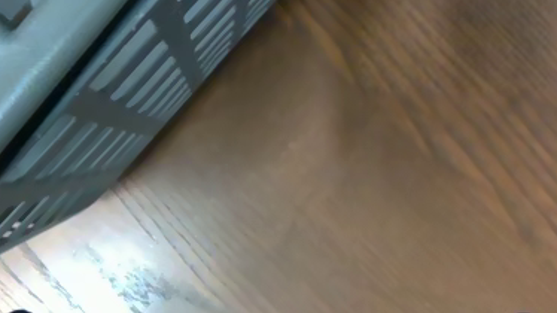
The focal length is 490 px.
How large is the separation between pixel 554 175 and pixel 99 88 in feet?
1.104

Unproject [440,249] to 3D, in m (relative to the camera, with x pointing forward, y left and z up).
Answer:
(0.352, -0.117, -0.068)

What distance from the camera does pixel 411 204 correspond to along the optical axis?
35.3 centimetres

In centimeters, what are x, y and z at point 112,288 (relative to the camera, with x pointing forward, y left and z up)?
(34.0, 11.9, -9.4)

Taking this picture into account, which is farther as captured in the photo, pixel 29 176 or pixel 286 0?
pixel 286 0

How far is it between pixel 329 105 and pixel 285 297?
142 millimetres

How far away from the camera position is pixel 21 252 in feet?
1.104

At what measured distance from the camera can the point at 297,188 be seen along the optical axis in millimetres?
349

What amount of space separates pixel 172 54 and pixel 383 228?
222 mm

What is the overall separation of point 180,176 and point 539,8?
0.960ft

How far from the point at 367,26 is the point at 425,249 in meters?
0.168

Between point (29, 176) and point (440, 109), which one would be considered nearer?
point (29, 176)

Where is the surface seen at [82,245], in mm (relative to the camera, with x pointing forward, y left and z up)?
(340, 140, -63)

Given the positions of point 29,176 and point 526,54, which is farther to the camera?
point 526,54

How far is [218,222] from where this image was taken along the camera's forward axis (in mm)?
345

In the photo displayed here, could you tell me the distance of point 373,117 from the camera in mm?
355

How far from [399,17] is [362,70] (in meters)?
0.049

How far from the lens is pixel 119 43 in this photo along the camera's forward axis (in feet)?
0.416

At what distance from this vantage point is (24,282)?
13.26 inches

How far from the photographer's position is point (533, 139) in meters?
0.359

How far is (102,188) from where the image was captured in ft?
0.976
